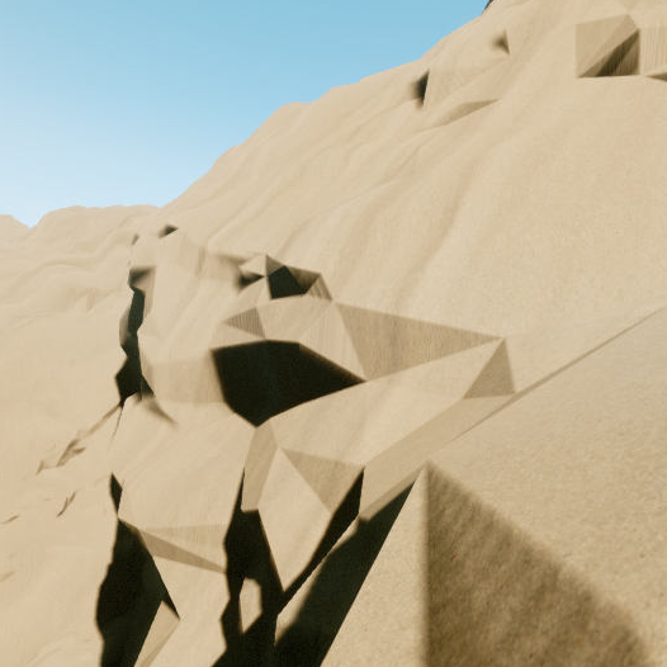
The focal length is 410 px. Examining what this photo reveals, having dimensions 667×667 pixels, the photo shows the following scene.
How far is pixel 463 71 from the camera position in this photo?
18.2ft

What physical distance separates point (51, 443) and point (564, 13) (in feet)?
53.8

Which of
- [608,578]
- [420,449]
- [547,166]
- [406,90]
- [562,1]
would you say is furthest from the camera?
[406,90]

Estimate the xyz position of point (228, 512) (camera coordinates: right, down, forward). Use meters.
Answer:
(-1.01, 1.72, 4.00)

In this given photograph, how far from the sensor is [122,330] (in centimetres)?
1284

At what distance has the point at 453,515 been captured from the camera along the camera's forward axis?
0.94m

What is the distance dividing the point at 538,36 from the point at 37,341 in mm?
16198

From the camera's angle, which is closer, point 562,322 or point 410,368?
point 562,322

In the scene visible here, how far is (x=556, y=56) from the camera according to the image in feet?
14.1

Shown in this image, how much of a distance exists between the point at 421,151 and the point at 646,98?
6.87 feet

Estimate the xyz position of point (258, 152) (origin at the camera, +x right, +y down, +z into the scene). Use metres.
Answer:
(-1.49, -3.60, 7.94)

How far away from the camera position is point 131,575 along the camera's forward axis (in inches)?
530

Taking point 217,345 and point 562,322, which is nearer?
point 562,322

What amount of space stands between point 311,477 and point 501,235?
7.74ft

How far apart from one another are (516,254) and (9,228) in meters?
35.0

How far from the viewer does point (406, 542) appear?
1.04 meters

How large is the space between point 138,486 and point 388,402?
12.1ft

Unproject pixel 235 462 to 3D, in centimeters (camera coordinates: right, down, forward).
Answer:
(-103, 134, 433)

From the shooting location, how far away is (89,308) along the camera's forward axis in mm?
15831

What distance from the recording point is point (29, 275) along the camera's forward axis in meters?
16.2

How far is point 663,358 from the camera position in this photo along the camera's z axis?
1.14m

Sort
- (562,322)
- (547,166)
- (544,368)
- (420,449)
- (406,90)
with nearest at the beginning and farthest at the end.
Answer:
1. (544,368)
2. (420,449)
3. (562,322)
4. (547,166)
5. (406,90)

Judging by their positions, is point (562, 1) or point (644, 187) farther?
point (562, 1)
